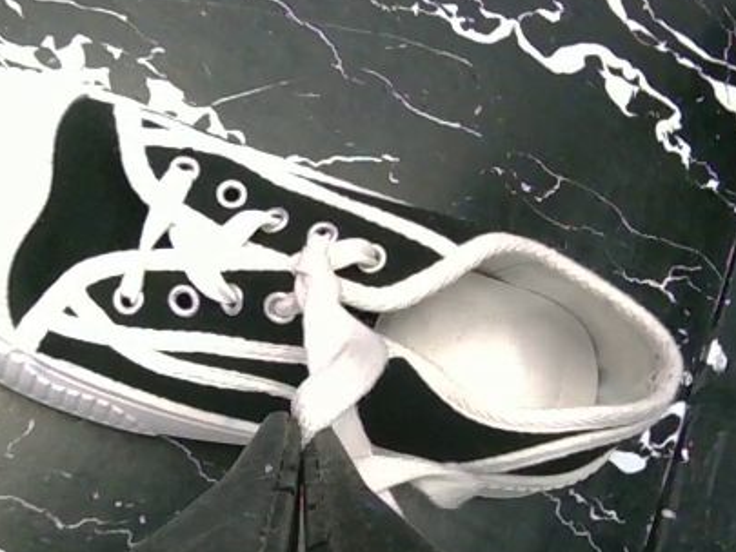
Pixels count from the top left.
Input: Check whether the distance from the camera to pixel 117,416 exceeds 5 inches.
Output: Yes.
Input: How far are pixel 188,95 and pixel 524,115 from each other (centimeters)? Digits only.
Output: 13.8
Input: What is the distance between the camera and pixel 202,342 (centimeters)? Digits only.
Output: 21.4
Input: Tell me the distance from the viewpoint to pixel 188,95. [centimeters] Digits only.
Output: 28.1
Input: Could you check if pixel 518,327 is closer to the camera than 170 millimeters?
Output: No.
